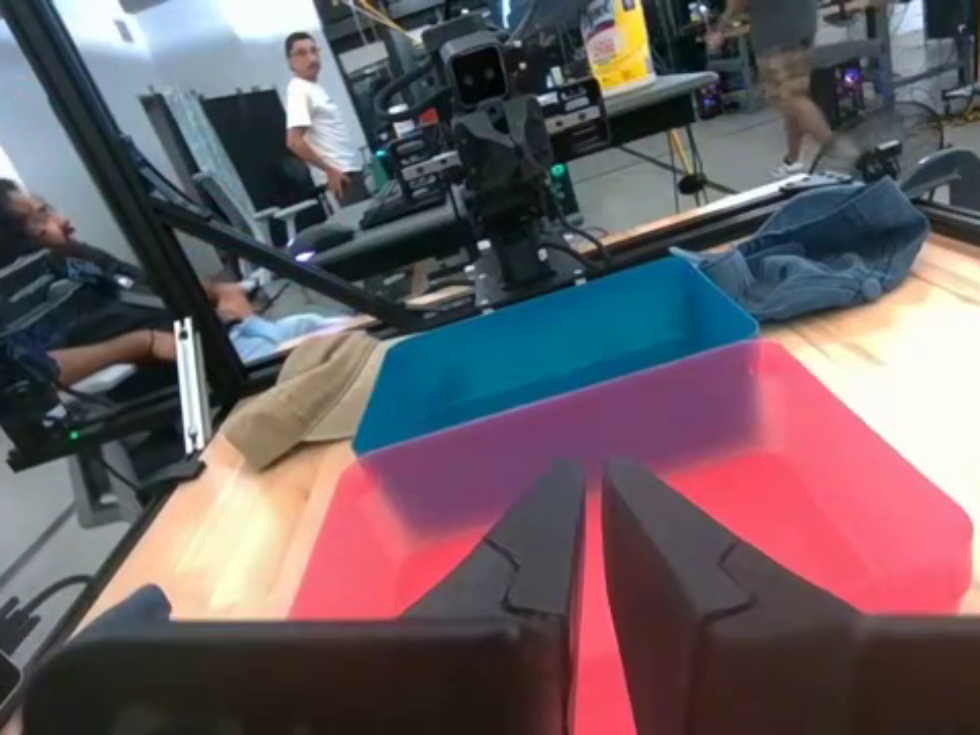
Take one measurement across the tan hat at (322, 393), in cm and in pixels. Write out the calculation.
Actual span ≈ 16.0 cm
Endpoints: (250, 466), (377, 339)
Apparent span = sqrt((377 - 250)^2 + (466 - 339)^2) = 180 px
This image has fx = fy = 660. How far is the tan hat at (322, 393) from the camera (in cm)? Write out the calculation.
Depth = focal length * actual span / apparent span = 660 * 16.0 / 180 = 58.7 cm
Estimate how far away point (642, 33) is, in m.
1.10
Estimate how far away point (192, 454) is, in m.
0.66
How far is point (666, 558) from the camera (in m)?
0.07
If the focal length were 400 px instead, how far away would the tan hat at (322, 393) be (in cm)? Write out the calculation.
Depth = focal length * actual span / apparent span = 400 * 16.0 / 180 = 35.6 cm
